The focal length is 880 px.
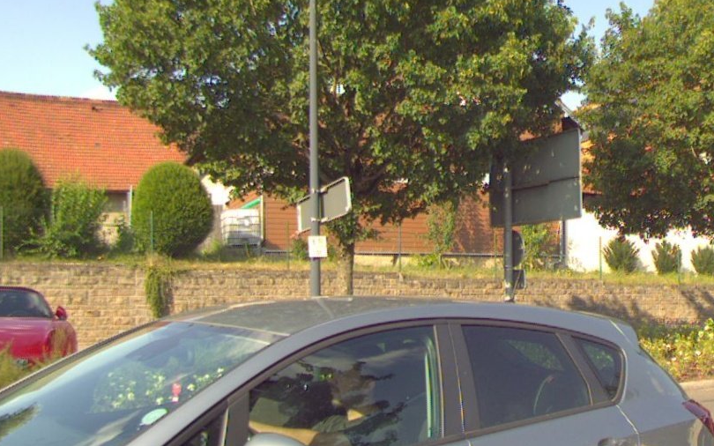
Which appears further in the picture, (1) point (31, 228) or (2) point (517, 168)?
(1) point (31, 228)

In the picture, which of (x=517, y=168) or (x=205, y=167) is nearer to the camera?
(x=205, y=167)

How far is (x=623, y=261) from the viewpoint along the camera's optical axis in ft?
94.9

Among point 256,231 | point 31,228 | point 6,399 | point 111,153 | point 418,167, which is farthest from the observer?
point 111,153

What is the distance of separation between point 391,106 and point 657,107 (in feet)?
21.7

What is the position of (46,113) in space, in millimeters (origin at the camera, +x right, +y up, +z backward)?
(-14350, 4869, -43224)

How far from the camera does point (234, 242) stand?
85.3 ft

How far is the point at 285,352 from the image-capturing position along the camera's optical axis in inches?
106

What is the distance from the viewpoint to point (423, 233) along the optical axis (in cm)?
2693

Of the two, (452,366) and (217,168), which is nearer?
(452,366)

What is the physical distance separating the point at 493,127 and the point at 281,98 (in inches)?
128

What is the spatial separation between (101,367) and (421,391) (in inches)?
66.7

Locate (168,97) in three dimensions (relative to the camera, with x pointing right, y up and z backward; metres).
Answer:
(-2.60, 1.68, -12.83)

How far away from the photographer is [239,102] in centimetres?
1266

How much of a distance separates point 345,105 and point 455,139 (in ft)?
7.15

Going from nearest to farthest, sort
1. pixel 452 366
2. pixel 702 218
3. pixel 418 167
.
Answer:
pixel 452 366 < pixel 418 167 < pixel 702 218

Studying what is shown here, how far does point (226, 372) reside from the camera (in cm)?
270

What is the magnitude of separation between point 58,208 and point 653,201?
46.6 ft

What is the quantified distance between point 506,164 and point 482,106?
6.29 feet

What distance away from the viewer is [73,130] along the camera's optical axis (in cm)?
4218

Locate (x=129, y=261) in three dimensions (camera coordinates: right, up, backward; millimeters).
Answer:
(-5368, -905, -21541)

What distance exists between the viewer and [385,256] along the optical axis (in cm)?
2732

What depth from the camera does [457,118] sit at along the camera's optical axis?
1208 cm
